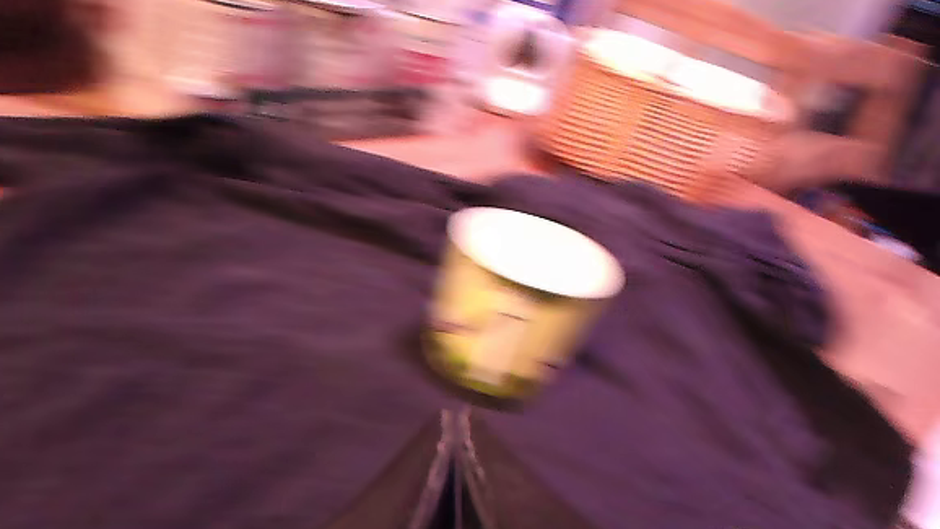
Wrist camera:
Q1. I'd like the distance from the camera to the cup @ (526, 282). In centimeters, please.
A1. 36.6

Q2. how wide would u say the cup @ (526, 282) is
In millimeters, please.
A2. 85

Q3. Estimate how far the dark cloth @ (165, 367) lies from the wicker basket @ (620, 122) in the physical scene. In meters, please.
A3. 0.499

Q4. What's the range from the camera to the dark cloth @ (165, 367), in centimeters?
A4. 36.0

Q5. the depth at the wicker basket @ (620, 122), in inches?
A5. 27.6

